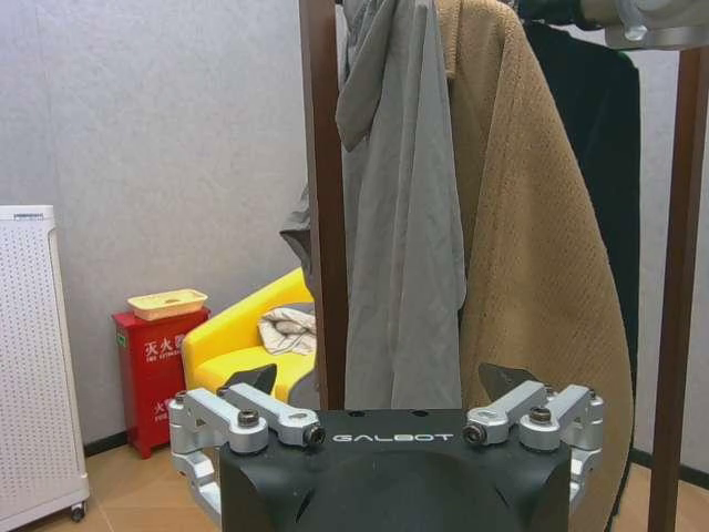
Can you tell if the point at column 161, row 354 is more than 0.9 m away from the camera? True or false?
true
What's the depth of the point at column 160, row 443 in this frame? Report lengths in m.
1.77 m
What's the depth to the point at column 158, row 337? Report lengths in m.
1.71 m
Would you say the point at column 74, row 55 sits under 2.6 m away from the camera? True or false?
true
